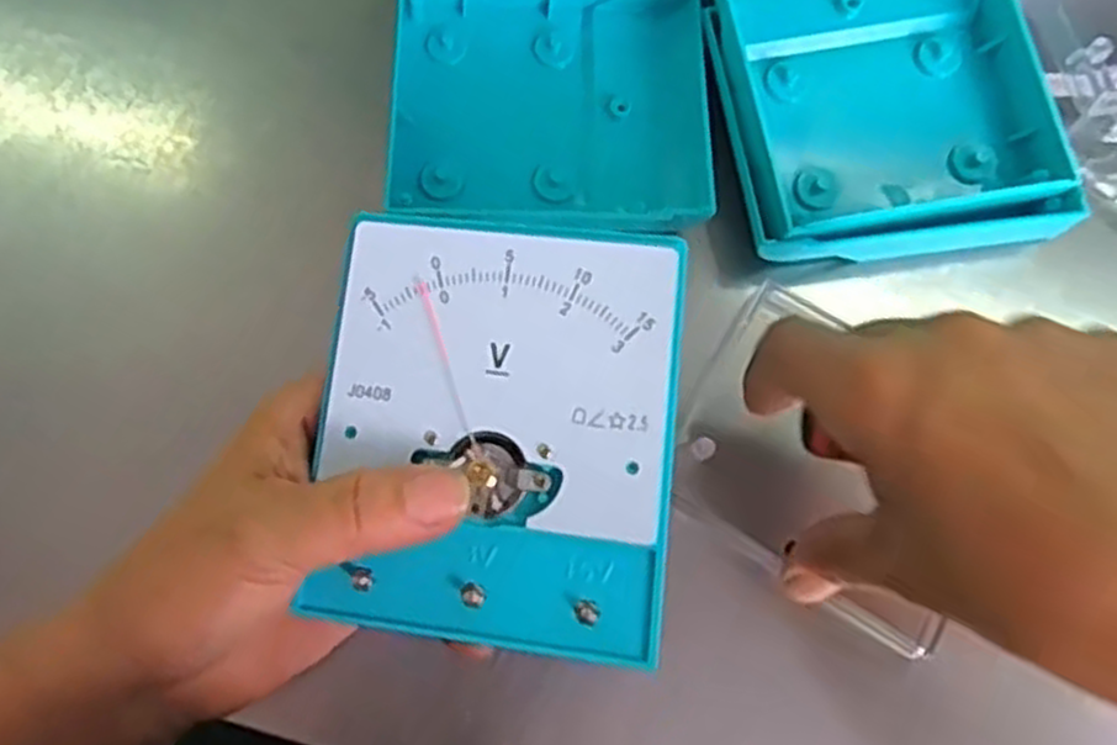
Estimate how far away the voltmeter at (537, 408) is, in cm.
25.7
